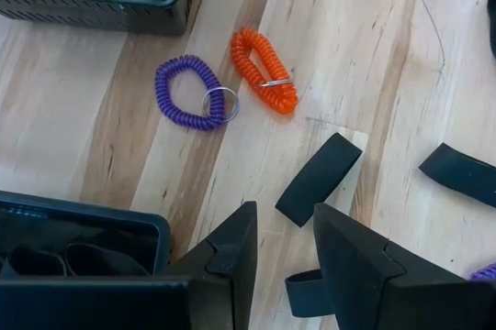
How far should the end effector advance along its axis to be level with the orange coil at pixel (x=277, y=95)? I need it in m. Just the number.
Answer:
0.087
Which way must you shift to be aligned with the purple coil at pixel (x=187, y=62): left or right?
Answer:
left
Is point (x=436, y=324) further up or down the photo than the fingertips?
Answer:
Down
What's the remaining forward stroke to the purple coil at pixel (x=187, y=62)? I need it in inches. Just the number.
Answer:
4.3
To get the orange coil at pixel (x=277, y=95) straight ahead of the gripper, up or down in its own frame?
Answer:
up
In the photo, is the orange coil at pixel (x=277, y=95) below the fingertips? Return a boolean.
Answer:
False
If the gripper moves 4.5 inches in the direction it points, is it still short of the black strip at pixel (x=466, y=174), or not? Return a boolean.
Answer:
False
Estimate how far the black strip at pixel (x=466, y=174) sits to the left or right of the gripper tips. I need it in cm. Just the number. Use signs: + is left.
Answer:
-10.4
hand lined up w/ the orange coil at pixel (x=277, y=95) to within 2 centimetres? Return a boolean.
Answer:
False
